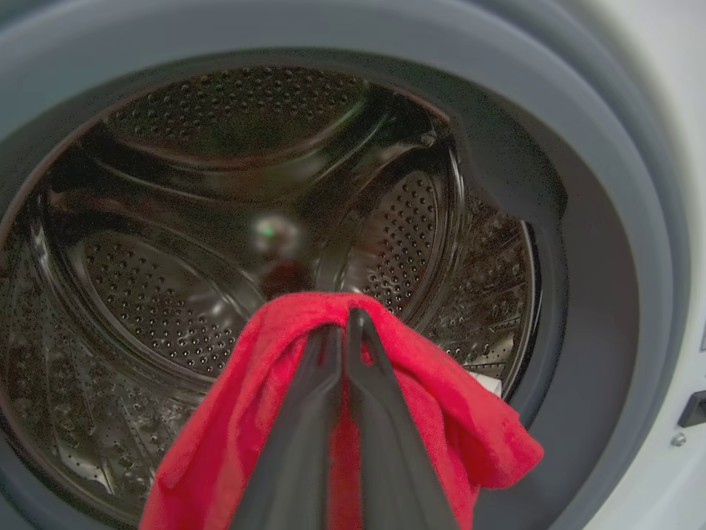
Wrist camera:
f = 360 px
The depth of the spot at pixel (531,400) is 23.2 cm.
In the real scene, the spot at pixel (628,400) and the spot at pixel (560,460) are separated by 5.8 cm, point to point.
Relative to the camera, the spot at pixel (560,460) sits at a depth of 19.2 cm.
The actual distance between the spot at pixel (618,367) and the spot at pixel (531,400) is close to 8.3 cm.
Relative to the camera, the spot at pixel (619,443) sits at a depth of 16.3 cm.
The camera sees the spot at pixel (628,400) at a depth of 15.6 cm.
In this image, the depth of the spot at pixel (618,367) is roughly 16.0 cm.
